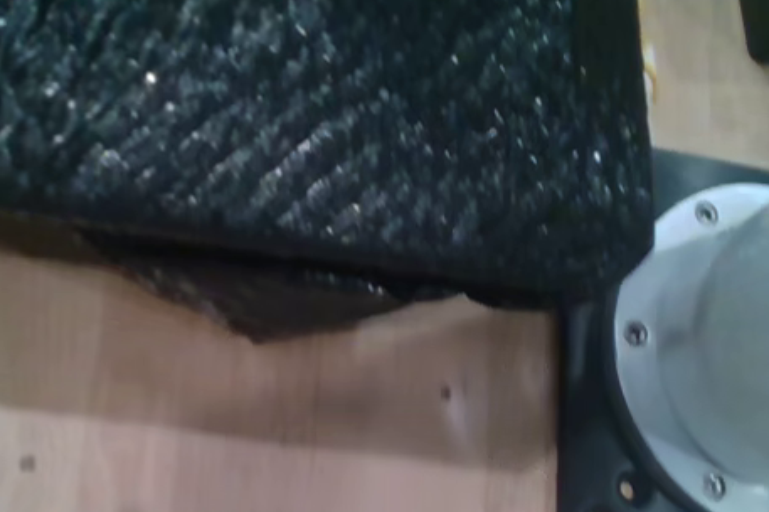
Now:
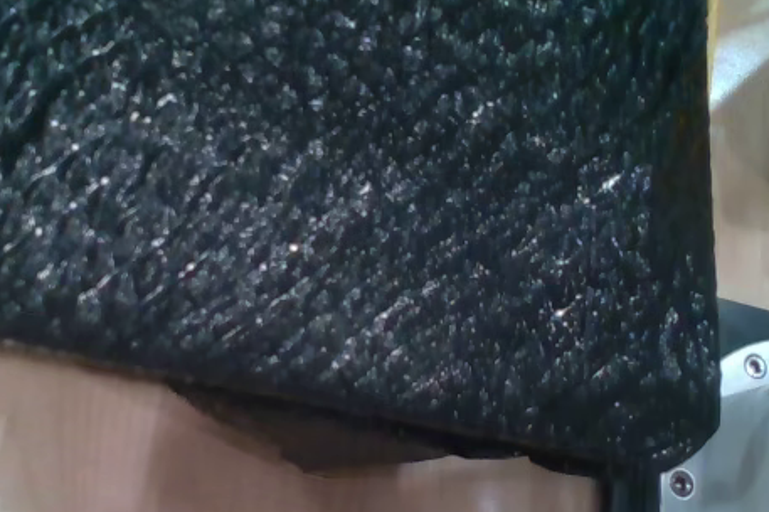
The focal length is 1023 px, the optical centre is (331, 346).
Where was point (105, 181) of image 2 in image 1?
[2, 24]
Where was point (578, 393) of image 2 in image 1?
[505, 219]
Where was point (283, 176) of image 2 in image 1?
[188, 11]
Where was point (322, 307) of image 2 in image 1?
[237, 143]
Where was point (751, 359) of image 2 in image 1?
[702, 207]
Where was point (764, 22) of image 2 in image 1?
out of view
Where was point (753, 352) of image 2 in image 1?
[703, 200]
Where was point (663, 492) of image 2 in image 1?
[618, 345]
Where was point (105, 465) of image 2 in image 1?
[54, 349]
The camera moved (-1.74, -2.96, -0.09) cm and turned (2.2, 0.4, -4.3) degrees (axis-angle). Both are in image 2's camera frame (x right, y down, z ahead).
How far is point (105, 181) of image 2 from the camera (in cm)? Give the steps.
Match in image 1: (2, 24)
Lens distortion: small
Without the rotation = (2, 24) rotated by (-2.2, -0.4, 4.3) degrees = (21, 42)
Disparity in y = 42 - 181 = -139 px
Pixels from centre = 42 - 346 = -304 px
Depth = (focal length * move down - pixels from centre * move ahead) / disparity = (1023 * (-2.96) - (-304) * (-0.09)) / (-139) = (-3028.08 - 27.36) / (-139) = -3055.44 / (-139) = 22.0 cm
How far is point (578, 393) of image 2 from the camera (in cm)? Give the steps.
Match in image 1: (505, 219)
Lens distortion: small
Without the rotation = (505, 219) rotated by (-2.2, -0.4, 4.3) degrees = (505, 272)
Disparity in y = 272 - 393 = -121 px
Pixels from centre = 272 - 346 = -74 px
Depth = (focal length * move down - pixels from centre * move ahead) / disparity = (1023 * (-2.96) - (-74) * (-0.09)) / (-121) = (-3028.08 - 6.66) / (-121) = -3034.74 / (-121) = 25.1 cm
